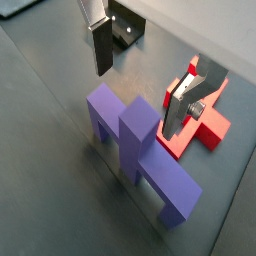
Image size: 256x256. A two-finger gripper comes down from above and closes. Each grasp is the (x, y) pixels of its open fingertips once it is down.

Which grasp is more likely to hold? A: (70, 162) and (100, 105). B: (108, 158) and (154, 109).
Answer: B

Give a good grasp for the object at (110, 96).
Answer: [[108, 155], [162, 118]]

